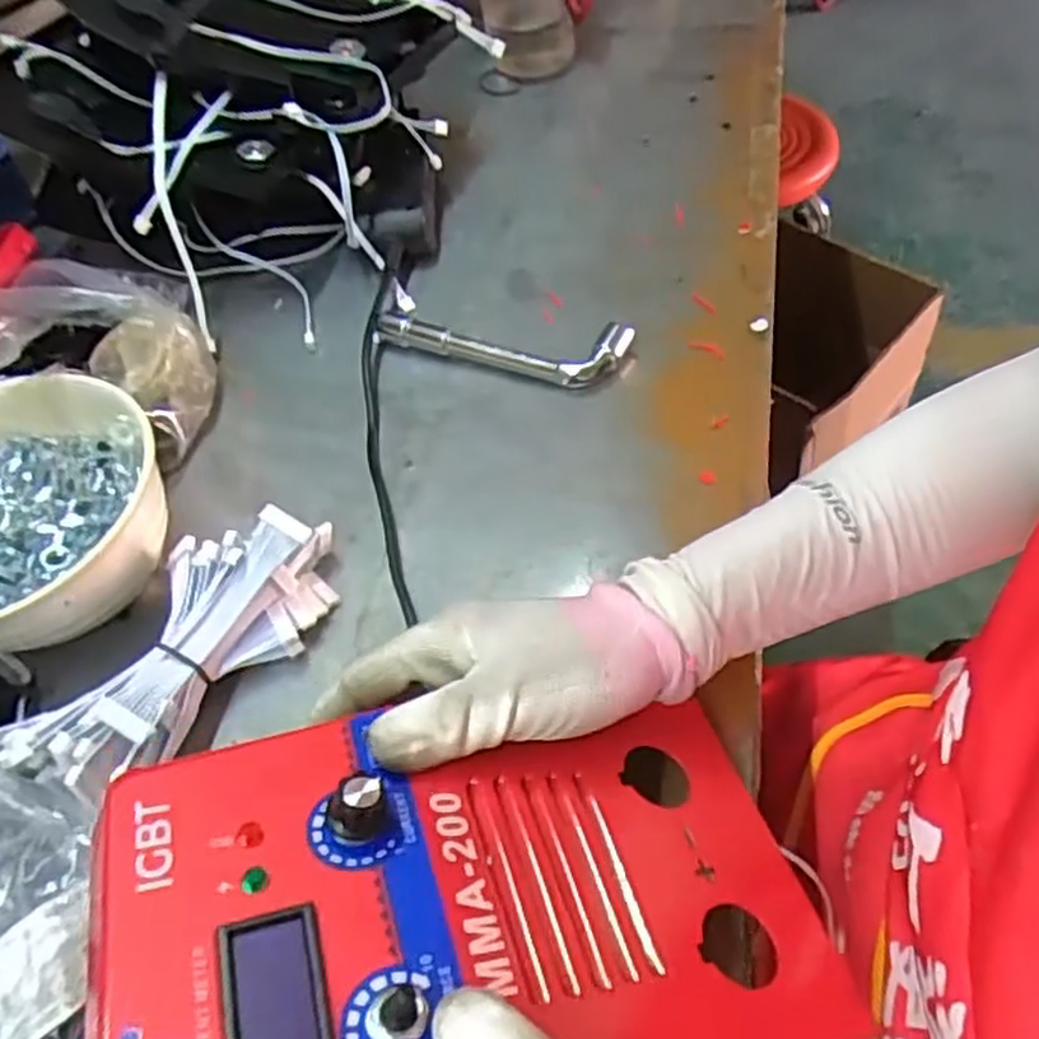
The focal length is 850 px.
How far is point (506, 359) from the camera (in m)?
0.52
